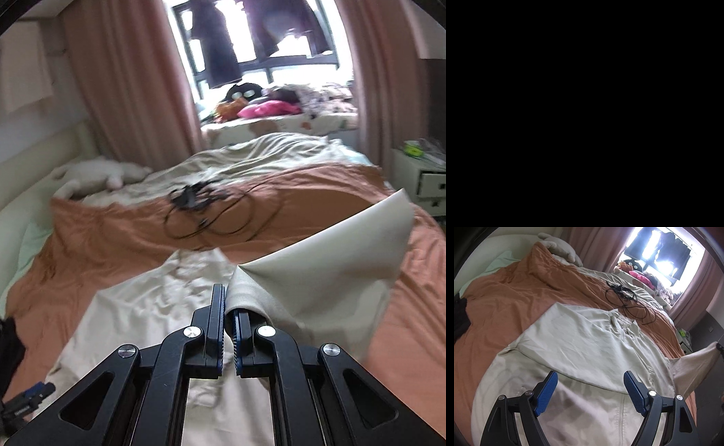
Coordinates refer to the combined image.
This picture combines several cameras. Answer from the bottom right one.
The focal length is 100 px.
Query: The spot at x=627, y=408 is how far from the camera? Tell me briefly.
Result: Maybe 22.7 centimeters.
Query: How far does the camera sit from the large pale beige jacket located at x=582, y=348? Tell me briefly.
Result: It's 31.6 centimeters away.
Query: Given the spot at x=658, y=359 and the spot at x=615, y=418, return the one farther from the camera. Tell me briefly.
Result: The spot at x=658, y=359, by depth.
Query: In this picture, how far from the camera is the spot at x=592, y=280? Tell me briefly.
Result: Somewhere near 62.6 centimeters.
